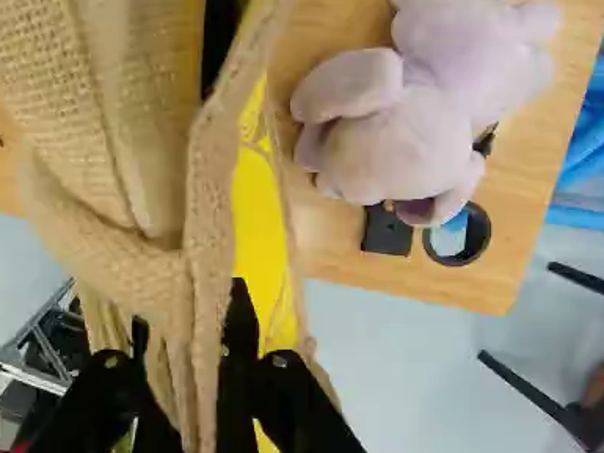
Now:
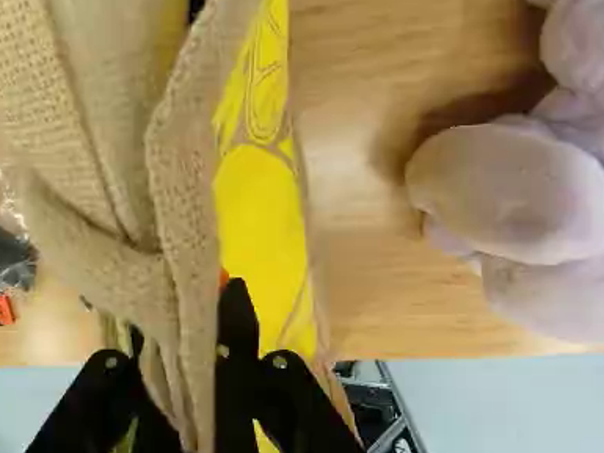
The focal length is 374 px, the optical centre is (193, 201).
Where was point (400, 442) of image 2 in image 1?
hidden
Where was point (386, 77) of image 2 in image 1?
[297, 26]
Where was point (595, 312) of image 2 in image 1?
[379, 153]
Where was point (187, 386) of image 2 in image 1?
moved
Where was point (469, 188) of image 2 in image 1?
[326, 78]
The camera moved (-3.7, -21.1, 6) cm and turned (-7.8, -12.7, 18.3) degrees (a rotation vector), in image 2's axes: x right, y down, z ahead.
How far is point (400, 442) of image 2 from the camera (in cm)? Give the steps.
Same point in image 1: hidden, so can't triangulate
Depth by eye ~ 79.4 cm
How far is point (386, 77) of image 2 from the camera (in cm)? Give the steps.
Same point in image 1: (297, 26)
Lens distortion: small
With the camera's turn undone = (297, 26) rotated by (7.8, 12.7, -18.3) degrees = (324, -101)
Parallax in y = -101 - 77 = -178 px
Pixels from centre = -101 - 201 = -302 px
Depth = (focal length * move down - pixels from centre * move ahead) / parallax = (374 * (-21.1) - (-302) * 6) / (-178) = (-7891.4 - (-1812)) / (-178) = -6079.4 / (-178) = 34.2 cm
